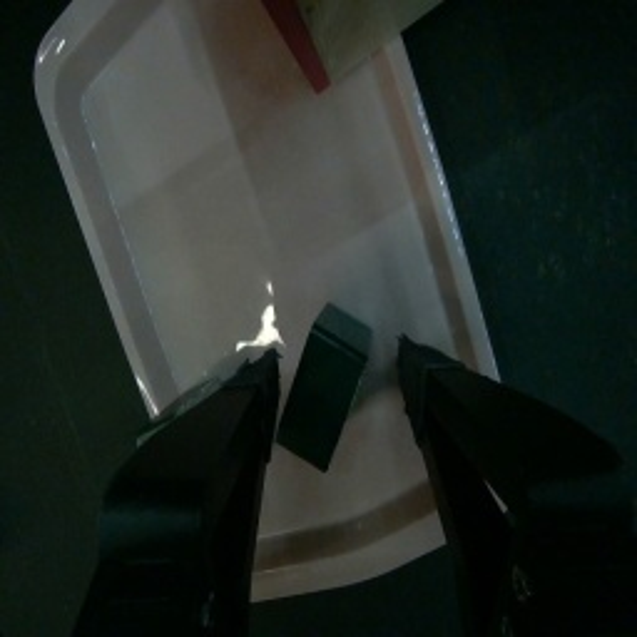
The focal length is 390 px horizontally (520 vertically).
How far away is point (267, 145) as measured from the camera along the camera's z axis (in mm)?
161

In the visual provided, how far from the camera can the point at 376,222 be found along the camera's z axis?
0.156 m

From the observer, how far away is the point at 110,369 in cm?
19.0

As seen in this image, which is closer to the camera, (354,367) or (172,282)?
(354,367)

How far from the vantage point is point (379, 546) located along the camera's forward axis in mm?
166

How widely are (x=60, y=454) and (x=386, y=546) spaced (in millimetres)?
168

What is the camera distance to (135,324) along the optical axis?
0.577 ft

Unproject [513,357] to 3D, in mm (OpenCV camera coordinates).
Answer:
(76, 12, 153)

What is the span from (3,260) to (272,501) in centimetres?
16.2

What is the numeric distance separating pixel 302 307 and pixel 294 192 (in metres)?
0.036

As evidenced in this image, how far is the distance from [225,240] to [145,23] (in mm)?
77

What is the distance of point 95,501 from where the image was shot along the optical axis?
7.88 inches

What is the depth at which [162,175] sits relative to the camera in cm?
17.2

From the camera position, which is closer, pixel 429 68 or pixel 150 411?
pixel 429 68

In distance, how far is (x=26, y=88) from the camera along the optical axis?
0.181 m

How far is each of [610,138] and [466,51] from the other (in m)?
0.057

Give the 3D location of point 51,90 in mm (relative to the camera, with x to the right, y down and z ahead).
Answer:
(-116, -73, 167)

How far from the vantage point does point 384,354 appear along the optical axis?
6.36 inches

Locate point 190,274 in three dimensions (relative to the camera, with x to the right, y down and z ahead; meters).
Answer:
(-0.058, -0.014, 0.175)

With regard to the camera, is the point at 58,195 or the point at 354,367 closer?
the point at 354,367

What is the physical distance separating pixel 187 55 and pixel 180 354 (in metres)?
0.097
